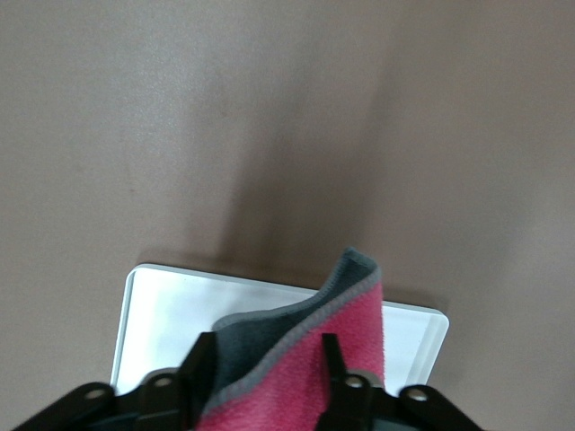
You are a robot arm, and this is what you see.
(1) Depth comparison between point (541, 365) and point (473, 180): which is farther? Tell me briefly.
Solution: Point (541, 365) is further away.
(2) closer one? the cloth seen at (318, 359) / point (177, 128)
Tell me briefly.
Solution: The cloth seen at (318, 359) is nearer the lens.
(3) Roughly how far is the cloth seen at (318, 359) from point (287, 77) in the actual scene? A rough figure will do. Tell me briefly.
Solution: I get 0.16 m.
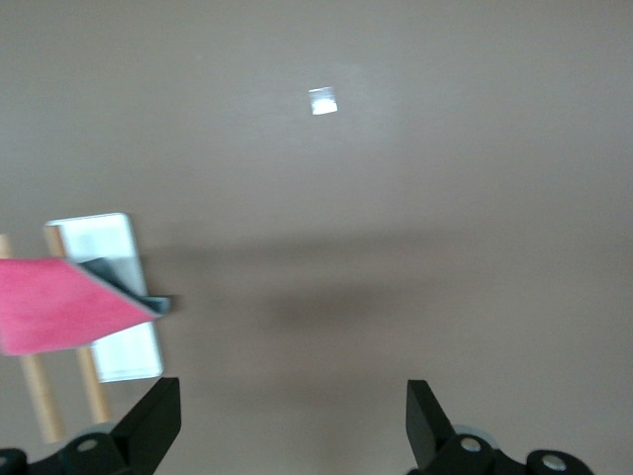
(4) Depth comparison between point (325, 459) and point (422, 154): which is farther? Tell me briefly.
Solution: Point (325, 459) is further away.
(5) closer one? point (413, 447) / point (523, 24)
Tell me briefly.
Solution: Point (413, 447) is nearer the lens.
(6) Roughly how far is point (422, 154) from point (523, 24) in the actual scene? A rough figure will do. Tell me briefly.
Solution: I get 0.19 m.
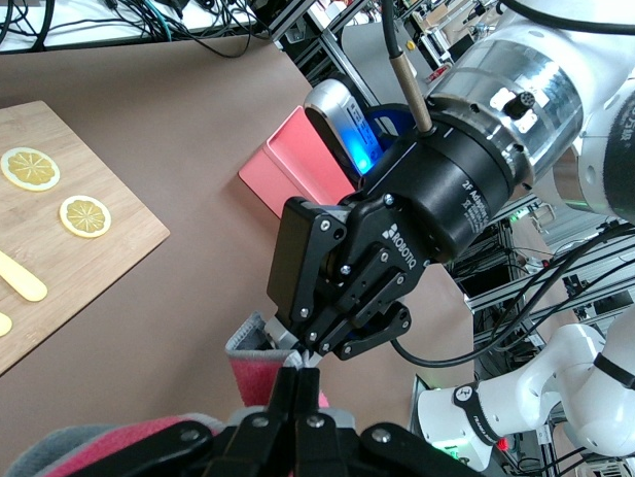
(7) Depth comparison between the cloth seen at (259, 371) and point (200, 316): which is farther? Tell me briefly.
Solution: Point (200, 316) is further away.
(8) closer one? point (189, 288) / point (18, 192)
Tell me briefly.
Solution: Point (18, 192) is nearer the lens.
(9) Roughly how far is the cloth seen at (259, 371) from point (513, 381) in the actual scene? A rough figure will do. Tell me briefly.
Solution: I get 0.79 m.
